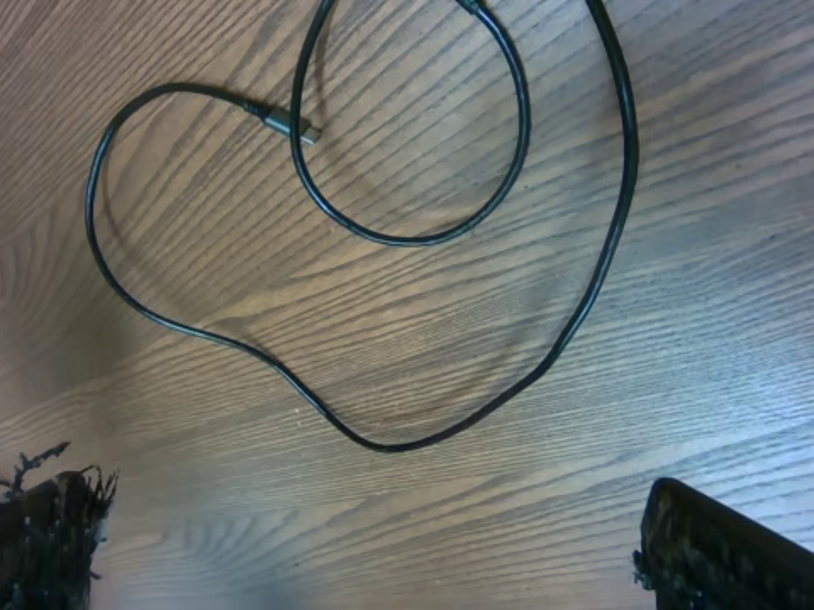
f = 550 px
<question>Lateral offset direction of the small plug near <275, 119> relative to the TCP: left or right?</question>
<answer>left</answer>
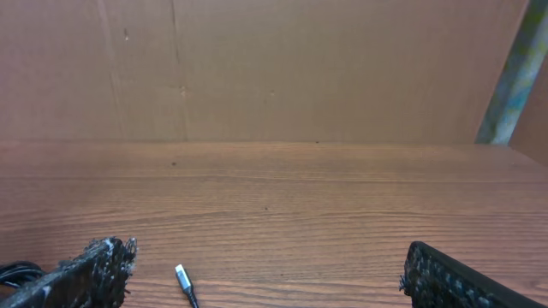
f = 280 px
<question>Lateral offset direction of the small plug near <185, 283> relative to the TCP: left or right?</question>
<answer>left</answer>
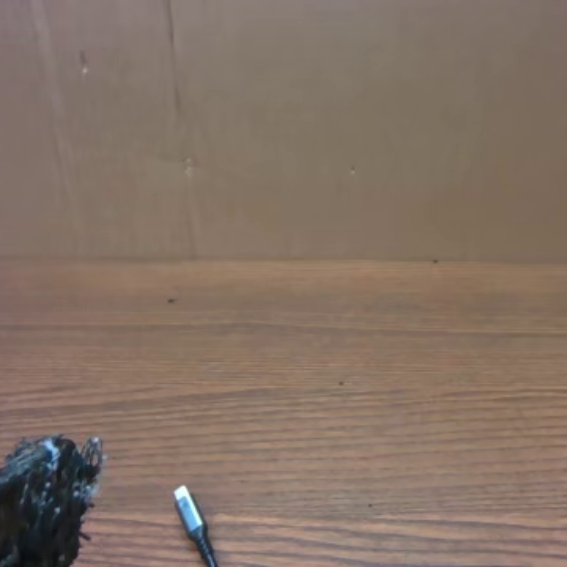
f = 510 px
<question>Lateral offset direction of the small plug near <191, 517> relative to the TCP: left or right?</question>
<answer>left</answer>
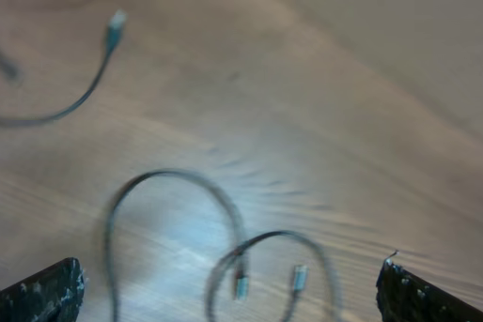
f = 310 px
<question>Lateral offset direction of the small plug near <300, 280> relative to the TCP: left or right?</question>
<answer>right</answer>
